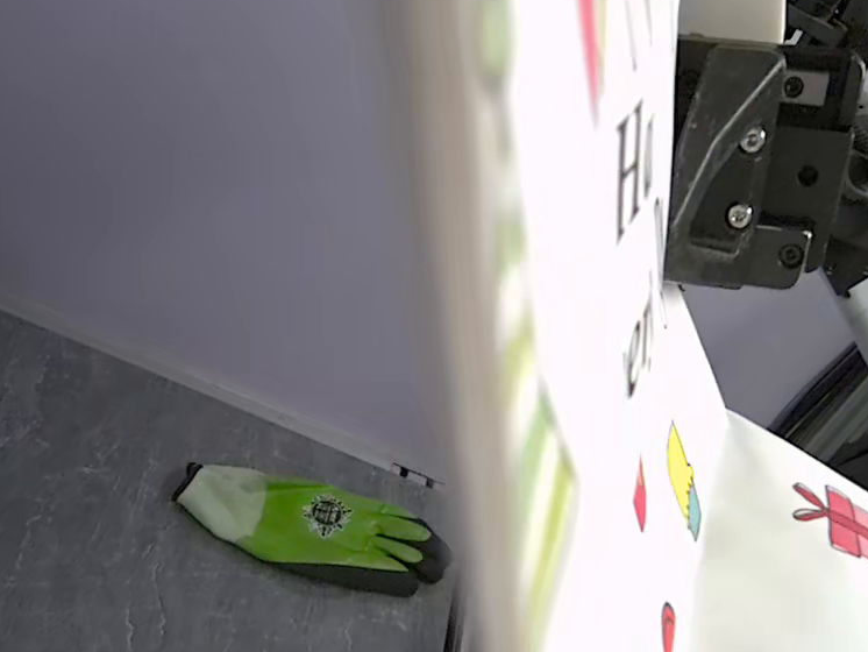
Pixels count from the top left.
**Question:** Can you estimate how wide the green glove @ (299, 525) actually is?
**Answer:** 8.0 centimeters

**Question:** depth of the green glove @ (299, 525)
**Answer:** 68.1 centimeters

